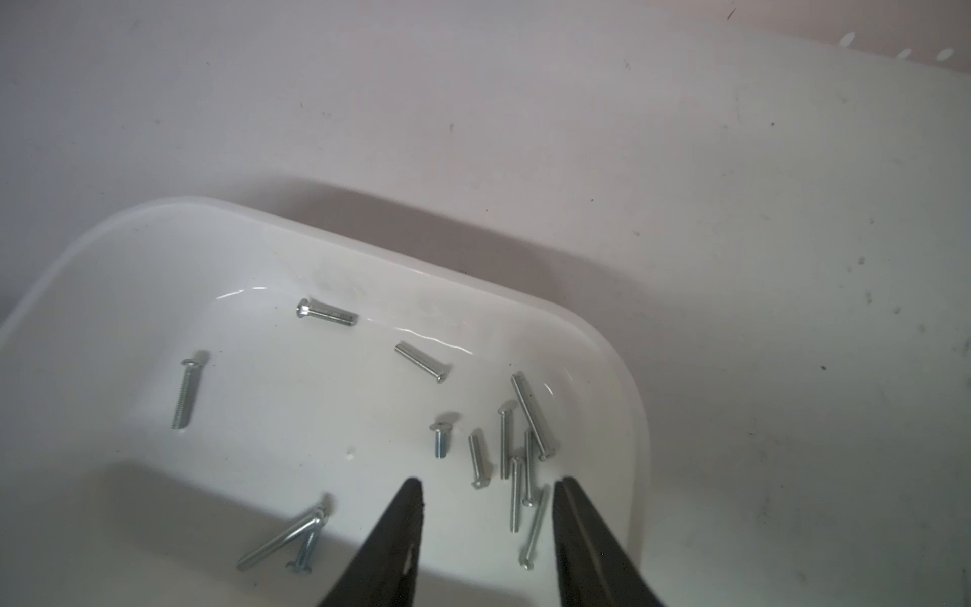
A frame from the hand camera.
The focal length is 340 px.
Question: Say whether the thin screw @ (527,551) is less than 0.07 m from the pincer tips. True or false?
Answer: false

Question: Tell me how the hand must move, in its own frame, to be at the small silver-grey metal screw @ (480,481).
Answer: left: 0.003 m / down: 0.069 m / forward: 0.056 m

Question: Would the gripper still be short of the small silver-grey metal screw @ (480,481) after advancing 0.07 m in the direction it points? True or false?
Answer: false

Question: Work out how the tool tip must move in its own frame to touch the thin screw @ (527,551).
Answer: right: 0.020 m / down: 0.090 m / forward: 0.036 m

